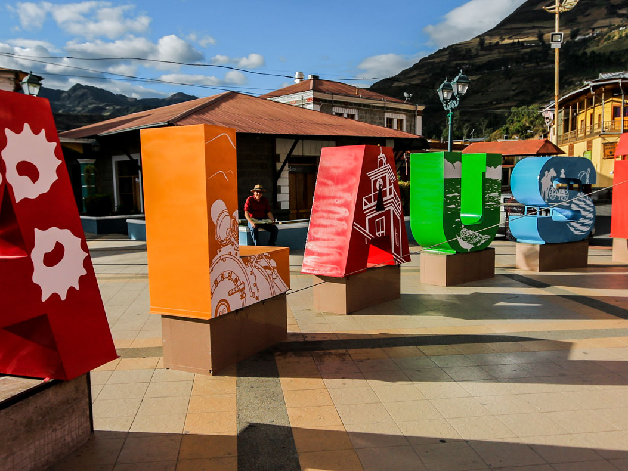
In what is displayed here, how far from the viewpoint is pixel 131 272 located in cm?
1041

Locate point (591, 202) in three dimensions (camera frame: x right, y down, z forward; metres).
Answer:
(5.52, -0.66, 10.65)

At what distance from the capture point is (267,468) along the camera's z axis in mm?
3387

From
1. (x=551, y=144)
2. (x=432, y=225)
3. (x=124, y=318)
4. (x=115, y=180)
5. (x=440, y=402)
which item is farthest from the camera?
(x=551, y=144)

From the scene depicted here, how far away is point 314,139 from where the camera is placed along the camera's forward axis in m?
16.0

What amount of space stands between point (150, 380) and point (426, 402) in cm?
246

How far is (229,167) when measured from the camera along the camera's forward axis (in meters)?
5.14

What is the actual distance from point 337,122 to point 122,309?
1229 cm

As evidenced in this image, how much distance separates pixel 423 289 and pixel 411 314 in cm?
166

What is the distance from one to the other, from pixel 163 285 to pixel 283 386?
1479 mm

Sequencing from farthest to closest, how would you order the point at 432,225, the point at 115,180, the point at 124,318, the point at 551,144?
the point at 551,144 > the point at 115,180 > the point at 432,225 > the point at 124,318

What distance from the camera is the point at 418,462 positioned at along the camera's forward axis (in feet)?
11.3

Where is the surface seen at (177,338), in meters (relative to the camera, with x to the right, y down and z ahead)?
(-1.30, 0.99, 5.11)

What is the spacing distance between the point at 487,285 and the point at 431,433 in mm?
5605

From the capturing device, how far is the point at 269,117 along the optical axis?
54.2ft

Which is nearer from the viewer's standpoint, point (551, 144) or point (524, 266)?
point (524, 266)

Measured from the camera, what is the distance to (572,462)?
11.2 ft

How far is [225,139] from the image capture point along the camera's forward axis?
5.09 meters

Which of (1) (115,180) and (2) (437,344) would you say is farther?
(1) (115,180)

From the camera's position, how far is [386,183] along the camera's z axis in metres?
7.82

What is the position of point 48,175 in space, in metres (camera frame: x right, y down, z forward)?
(-1.68, -0.38, 3.36)

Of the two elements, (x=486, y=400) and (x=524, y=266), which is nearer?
(x=486, y=400)

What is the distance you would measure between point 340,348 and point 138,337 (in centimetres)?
237
